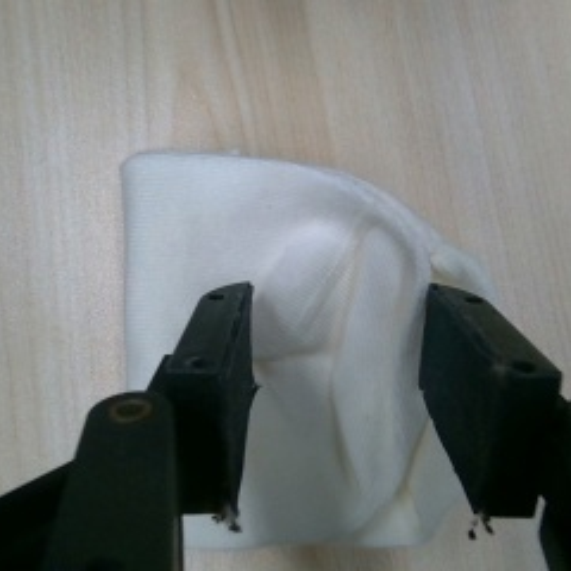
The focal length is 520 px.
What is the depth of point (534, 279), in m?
0.14
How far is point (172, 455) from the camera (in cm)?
5.9
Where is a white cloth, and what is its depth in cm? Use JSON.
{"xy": [279, 224], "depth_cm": 11.0}
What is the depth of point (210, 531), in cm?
11.9
